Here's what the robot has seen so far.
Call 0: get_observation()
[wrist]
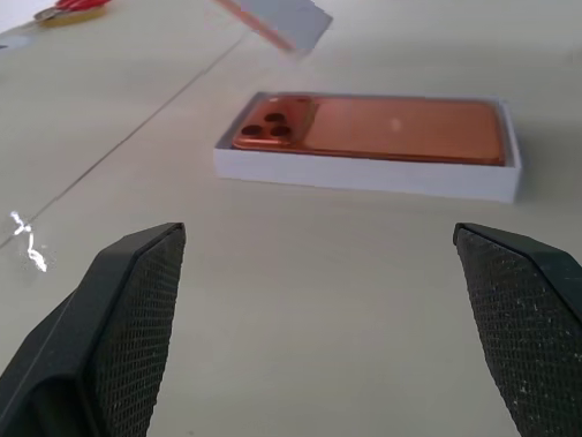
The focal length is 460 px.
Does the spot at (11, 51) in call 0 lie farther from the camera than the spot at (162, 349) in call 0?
yes
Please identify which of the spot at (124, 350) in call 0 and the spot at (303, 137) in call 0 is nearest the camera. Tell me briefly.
the spot at (124, 350) in call 0
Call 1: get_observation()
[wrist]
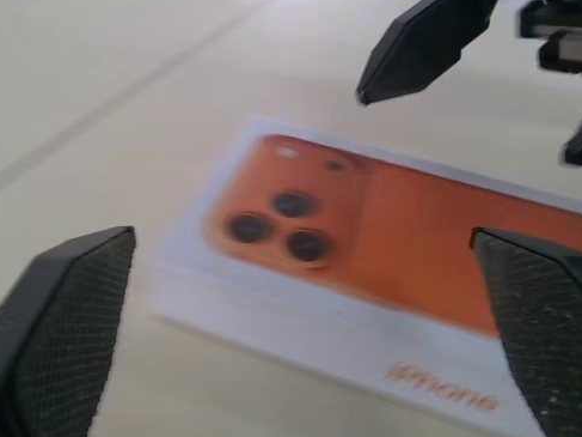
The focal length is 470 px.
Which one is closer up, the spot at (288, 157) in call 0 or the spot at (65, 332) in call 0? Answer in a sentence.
That would be the spot at (65, 332) in call 0.
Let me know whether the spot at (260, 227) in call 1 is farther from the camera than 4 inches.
yes
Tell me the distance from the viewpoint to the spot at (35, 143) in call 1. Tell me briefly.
9.2 inches, roughly.
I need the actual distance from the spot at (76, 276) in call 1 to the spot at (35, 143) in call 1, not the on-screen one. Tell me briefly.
approx 7.7 inches
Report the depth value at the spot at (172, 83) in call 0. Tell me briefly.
17.2 inches or so.
